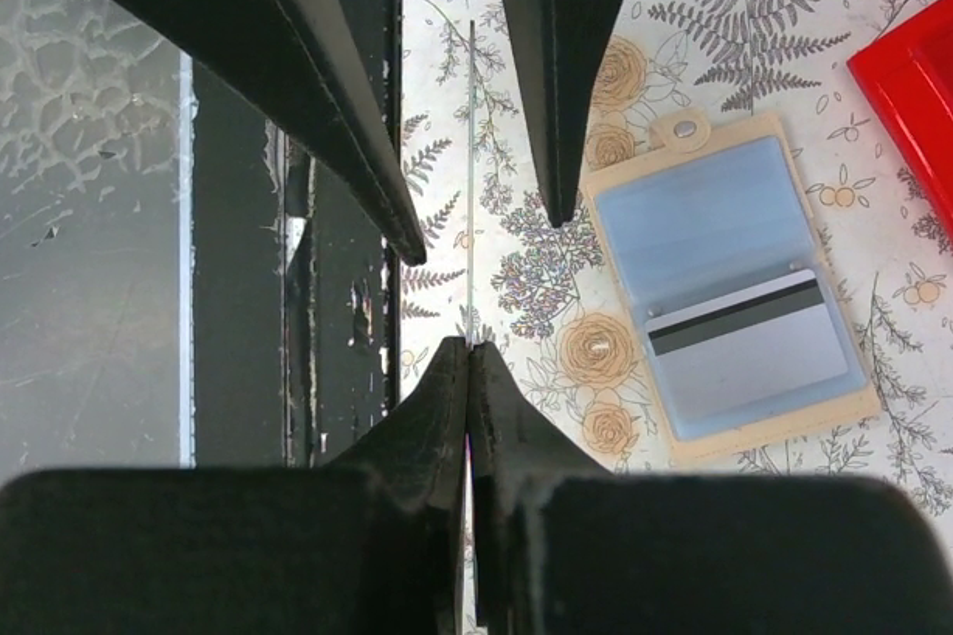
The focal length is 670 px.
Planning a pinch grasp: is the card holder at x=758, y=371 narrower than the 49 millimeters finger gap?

no

